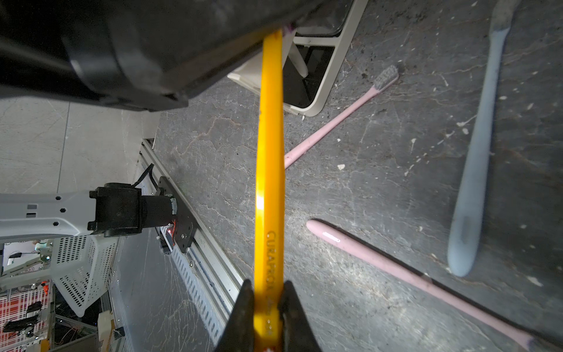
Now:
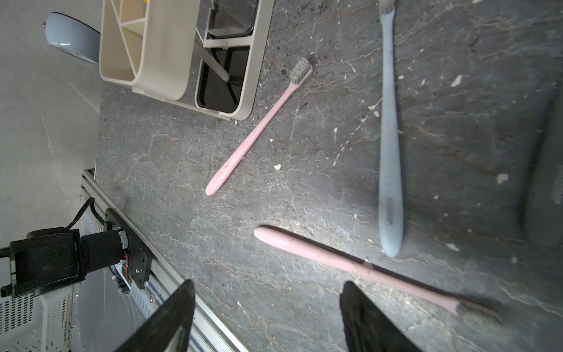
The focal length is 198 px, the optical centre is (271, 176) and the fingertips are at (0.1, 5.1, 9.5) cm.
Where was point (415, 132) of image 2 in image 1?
[510, 156]
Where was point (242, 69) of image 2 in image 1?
[317, 68]
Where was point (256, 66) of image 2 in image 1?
[336, 67]
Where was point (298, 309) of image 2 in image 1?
[339, 304]
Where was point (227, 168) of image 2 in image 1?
[287, 159]
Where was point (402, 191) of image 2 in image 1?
[483, 213]
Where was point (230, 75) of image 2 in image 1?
[308, 72]
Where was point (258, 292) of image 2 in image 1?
[299, 279]
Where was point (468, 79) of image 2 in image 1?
out of view
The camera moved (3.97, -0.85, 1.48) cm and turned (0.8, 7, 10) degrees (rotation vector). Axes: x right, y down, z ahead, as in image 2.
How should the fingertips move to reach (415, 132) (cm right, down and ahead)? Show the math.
Match in image 1: (510, 156)
Lens distortion: small
Corrected for the turn = (510, 156) rotated by (-0.8, -7, -10) degrees = (452, 127)
Disparity in x = 452 - 415 = 37 px
Pixels from centre = 452 - 271 = 181 px
Depth = (focal length · move right - pixels from centre · move ahead) / disparity = (198 · 3.97 - 181 · 1.48) / 37 = (786.06 - 267.88) / 37 = 518.18 / 37 = 14.0 cm
Right of the camera ≈ 10.3 cm
Down from the camera ≈ -2.9 cm
Offset = (right, down, depth) - fingertips = (10.3, -2.9, 14.0) - (0.1, 5.1, 9.5) = (10.2, -8.0, 4.5) cm
Would the fingertips close on that exact spot? no
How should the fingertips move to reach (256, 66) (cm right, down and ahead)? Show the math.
Match in image 1: (336, 67)
Lens distortion: small
Corrected for the turn = (336, 67) rotated by (-0.8, -7, -10) degrees = (291, 66)
Disparity in x = 291 - 256 = 35 px
Pixels from centre = 291 - 271 = 20 px
Depth = (focal length · move right - pixels from centre · move ahead) / disparity = (198 · 3.97 - 20 · 1.48) / 35 = (786.06 - 29.6) / 35 = 756.46 / 35 = 21.6 cm
Right of the camera ≈ -1.6 cm
Down from the camera ≈ -11.2 cm
Offset = (right, down, depth) - fingertips = (-1.6, -11.2, 21.6) - (0.1, 5.1, 9.5) = (-1.7, -16.3, 12.1) cm
Would the fingertips close on that exact spot? no
